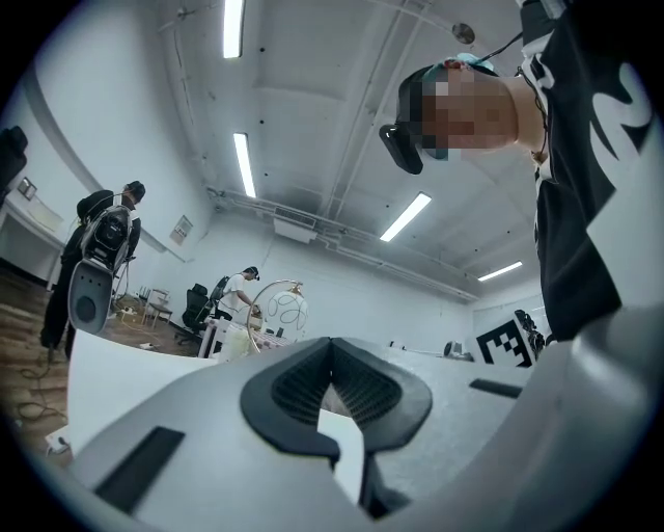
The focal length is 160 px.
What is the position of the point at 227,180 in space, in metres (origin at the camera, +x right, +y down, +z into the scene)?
(-2.273, -1.819, 2.835)

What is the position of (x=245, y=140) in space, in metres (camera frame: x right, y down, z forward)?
(-1.091, -1.558, 1.540)

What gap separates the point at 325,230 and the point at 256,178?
182.3 cm

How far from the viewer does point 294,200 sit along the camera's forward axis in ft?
10.705

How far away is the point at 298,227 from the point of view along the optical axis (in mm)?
3126

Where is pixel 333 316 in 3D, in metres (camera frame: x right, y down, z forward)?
(0.058, 1.182, 3.323)

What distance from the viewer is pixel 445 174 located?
204.9 centimetres

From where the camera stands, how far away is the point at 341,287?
11.708 feet

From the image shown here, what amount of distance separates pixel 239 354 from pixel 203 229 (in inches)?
159.74

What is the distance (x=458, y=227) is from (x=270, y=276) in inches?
173.15

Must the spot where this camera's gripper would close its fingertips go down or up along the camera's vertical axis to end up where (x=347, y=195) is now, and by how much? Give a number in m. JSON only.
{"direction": "up", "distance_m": 1.403}

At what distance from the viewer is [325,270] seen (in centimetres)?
361.9

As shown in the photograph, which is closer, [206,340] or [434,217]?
[206,340]

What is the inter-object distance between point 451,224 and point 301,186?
3.384 metres

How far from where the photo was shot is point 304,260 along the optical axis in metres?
3.591

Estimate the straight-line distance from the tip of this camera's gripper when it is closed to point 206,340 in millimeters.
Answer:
2084

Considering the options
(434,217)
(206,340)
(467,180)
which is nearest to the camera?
(206,340)

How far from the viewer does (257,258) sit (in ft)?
11.043

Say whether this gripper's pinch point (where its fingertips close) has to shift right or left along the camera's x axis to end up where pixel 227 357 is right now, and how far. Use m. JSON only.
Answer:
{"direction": "left", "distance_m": 0.374}

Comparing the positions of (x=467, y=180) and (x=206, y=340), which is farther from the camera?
(x=467, y=180)

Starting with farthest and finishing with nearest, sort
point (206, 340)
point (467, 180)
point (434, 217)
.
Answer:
point (434, 217)
point (467, 180)
point (206, 340)

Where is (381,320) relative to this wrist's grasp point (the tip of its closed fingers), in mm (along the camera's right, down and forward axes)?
(1196, 1331, 3396)

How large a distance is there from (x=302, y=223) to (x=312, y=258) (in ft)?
2.990

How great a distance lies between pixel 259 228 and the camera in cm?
360.4

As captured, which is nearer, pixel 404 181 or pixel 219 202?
pixel 404 181

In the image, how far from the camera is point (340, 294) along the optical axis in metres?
3.512

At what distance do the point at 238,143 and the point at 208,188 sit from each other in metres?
1.889
